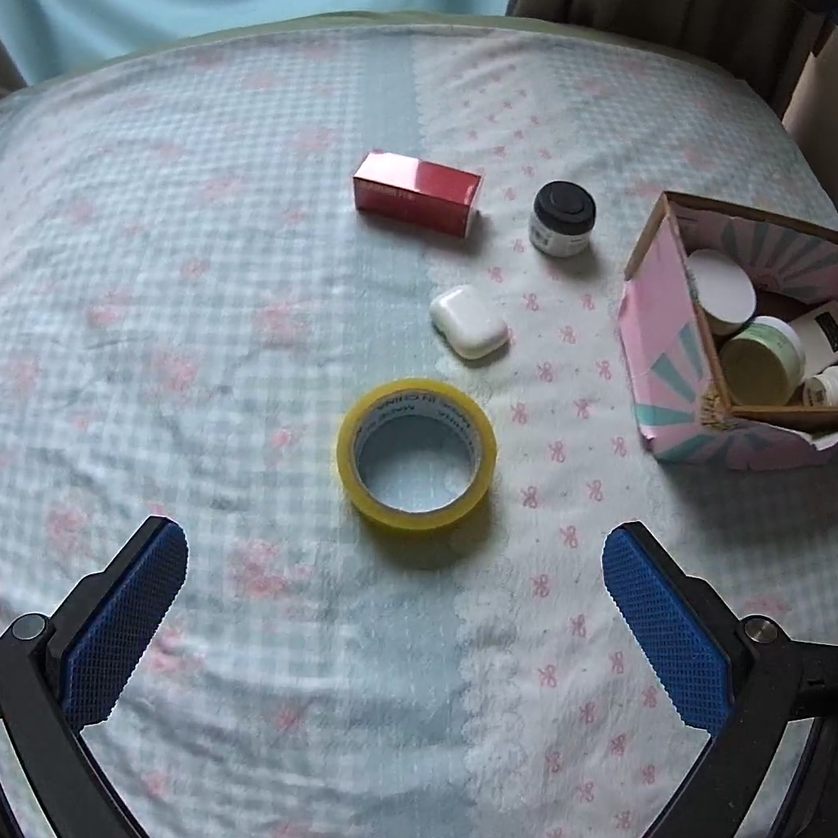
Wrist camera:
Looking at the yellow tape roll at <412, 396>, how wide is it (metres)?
0.095m

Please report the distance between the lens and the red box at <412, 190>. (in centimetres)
38.3cm

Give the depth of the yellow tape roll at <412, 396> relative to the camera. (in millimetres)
314mm

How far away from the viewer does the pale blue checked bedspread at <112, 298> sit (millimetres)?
383mm

